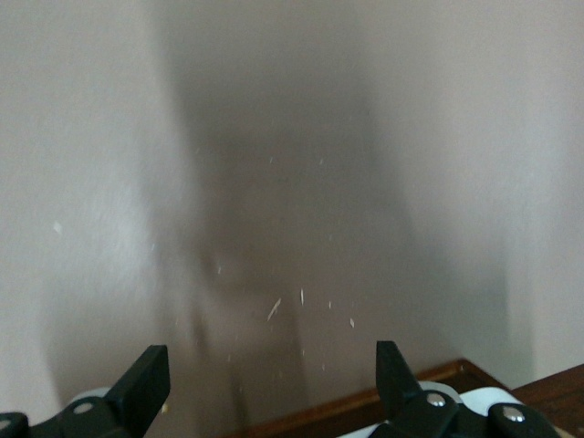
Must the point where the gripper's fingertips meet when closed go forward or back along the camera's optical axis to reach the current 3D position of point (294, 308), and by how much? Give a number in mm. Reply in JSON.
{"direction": "forward", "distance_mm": 102}

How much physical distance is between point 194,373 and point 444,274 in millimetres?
213

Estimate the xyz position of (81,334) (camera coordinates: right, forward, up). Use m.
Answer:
(-0.140, 0.230, -0.073)

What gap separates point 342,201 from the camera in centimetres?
26.5

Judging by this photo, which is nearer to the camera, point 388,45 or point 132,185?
point 132,185

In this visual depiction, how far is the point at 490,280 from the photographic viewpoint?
1.012 ft

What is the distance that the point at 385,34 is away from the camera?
0.256 metres

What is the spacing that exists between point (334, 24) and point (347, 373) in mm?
264

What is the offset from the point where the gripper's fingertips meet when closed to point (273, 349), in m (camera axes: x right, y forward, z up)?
(-0.006, 0.102, -0.034)

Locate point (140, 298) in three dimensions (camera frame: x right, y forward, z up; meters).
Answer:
(-0.104, 0.237, -0.051)

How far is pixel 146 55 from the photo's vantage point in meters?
0.218

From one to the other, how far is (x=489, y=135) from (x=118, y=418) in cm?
31.0

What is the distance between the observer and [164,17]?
0.218m

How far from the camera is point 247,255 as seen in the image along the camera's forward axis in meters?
0.252

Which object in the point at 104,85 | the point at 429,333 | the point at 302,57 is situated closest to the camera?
the point at 104,85

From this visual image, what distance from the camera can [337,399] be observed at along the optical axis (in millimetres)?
286

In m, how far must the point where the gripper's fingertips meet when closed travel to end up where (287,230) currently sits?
0.109

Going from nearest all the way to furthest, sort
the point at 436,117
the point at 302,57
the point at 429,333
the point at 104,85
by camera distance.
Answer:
the point at 104,85 < the point at 302,57 < the point at 436,117 < the point at 429,333

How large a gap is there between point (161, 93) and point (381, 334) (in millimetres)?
242

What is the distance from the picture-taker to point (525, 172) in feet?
0.993

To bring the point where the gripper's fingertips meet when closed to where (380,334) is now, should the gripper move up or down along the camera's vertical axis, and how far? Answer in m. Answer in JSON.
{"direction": "down", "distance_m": 0.029}

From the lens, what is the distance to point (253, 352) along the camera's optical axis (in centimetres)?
26.2

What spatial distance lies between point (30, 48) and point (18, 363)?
19.2 cm

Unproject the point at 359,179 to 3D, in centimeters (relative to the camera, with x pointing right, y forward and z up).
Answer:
(4.8, 26.6, 3.3)

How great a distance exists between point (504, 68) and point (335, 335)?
25.4cm

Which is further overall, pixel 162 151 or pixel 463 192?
pixel 463 192

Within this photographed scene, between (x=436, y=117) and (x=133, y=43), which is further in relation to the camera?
(x=436, y=117)
